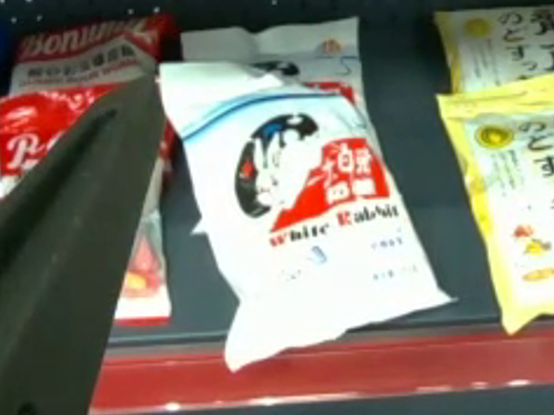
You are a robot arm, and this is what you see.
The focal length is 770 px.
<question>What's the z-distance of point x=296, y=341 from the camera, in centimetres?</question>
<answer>43.3 cm.</answer>
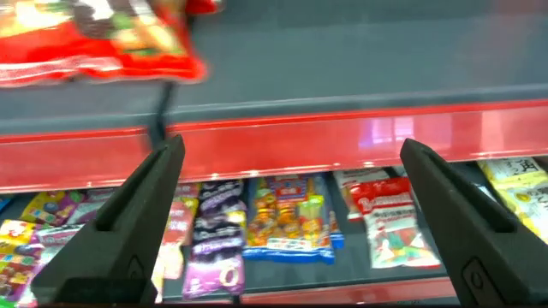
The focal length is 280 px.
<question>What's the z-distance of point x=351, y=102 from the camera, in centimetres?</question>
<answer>18.4 cm.</answer>
